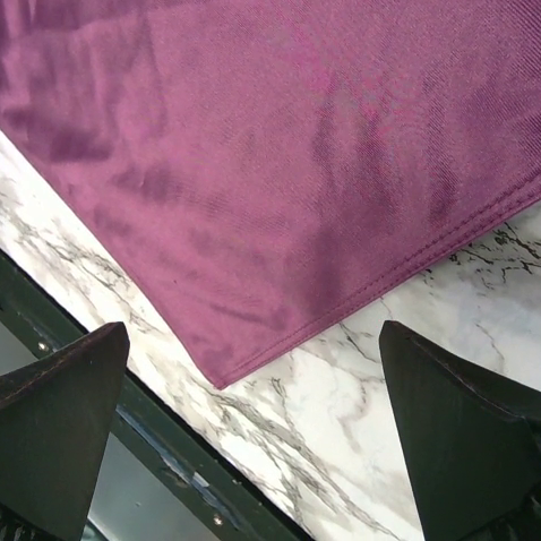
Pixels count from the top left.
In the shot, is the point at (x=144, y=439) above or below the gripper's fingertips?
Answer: Below
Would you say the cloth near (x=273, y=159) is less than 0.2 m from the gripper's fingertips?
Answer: Yes
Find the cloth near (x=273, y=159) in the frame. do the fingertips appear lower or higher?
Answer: Lower
